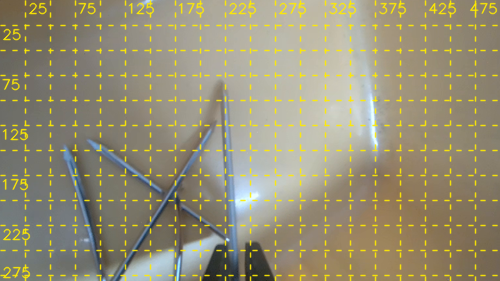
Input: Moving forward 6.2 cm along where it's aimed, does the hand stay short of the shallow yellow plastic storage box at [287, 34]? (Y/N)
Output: N.
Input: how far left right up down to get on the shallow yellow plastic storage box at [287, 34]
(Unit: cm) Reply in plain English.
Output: Roughly 2.2 cm to the right and 7.7 cm up.
